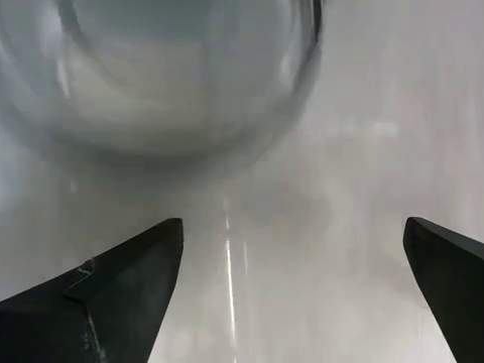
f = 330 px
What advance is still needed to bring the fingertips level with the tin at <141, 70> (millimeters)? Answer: 18 mm
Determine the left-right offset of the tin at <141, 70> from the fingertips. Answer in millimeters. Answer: left 53 mm
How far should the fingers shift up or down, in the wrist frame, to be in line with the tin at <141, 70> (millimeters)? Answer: up 53 mm
